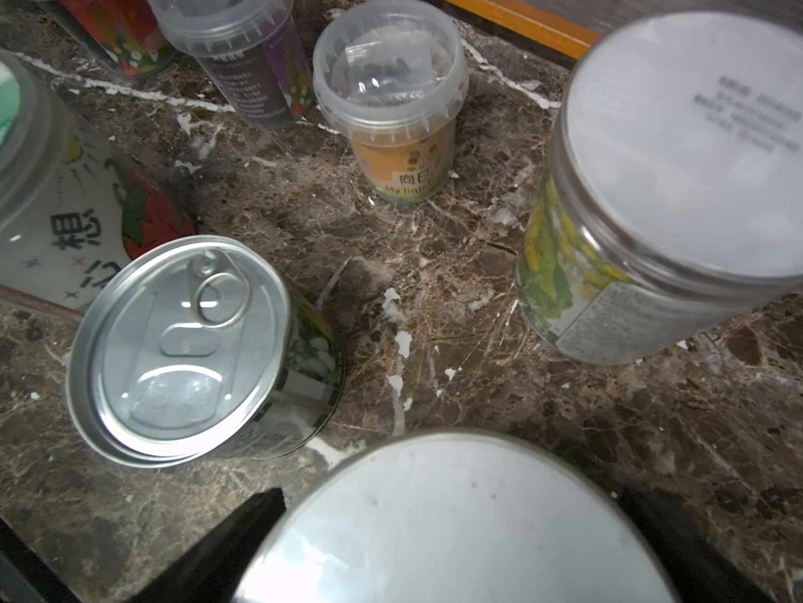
Q: my fingertips and the white jar lid at (x=726, y=144): how far apart in cm? Digits only.
A: 11.3
